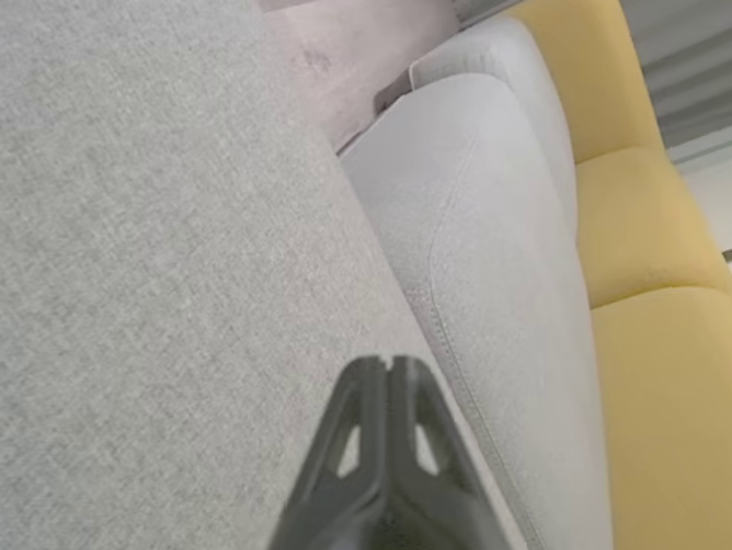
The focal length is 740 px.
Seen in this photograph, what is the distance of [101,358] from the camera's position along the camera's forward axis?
17.7 centimetres

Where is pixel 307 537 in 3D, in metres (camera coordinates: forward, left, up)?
(0.071, 0.006, -0.026)

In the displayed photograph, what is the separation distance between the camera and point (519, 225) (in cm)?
94.0

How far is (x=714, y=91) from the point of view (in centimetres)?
345.4

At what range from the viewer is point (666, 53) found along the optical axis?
3430 mm

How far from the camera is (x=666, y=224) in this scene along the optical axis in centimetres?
194.6

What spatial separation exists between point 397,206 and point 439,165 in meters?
0.158

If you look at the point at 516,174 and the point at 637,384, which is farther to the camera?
the point at 637,384

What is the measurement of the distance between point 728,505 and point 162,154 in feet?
3.350

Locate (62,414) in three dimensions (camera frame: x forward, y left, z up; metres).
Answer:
(0.161, 0.066, -0.031)

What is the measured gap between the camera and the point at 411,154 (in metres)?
0.942

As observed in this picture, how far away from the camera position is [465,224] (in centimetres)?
75.7

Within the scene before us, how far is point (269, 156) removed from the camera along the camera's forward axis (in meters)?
0.302

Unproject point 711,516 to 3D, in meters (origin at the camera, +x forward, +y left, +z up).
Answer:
(0.992, -0.480, -0.334)

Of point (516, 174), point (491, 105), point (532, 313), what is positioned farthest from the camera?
point (491, 105)

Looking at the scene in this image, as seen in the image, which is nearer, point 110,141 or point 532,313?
point 110,141

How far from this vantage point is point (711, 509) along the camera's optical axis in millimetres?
1002

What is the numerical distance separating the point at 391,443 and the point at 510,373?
0.618 m

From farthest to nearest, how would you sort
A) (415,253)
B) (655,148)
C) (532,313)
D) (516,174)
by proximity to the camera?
1. (655,148)
2. (516,174)
3. (532,313)
4. (415,253)

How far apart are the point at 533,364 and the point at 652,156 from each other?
6.835 feet

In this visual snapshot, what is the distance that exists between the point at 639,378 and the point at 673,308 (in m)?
0.271

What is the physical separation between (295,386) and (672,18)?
362.7 cm

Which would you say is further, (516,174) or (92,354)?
(516,174)
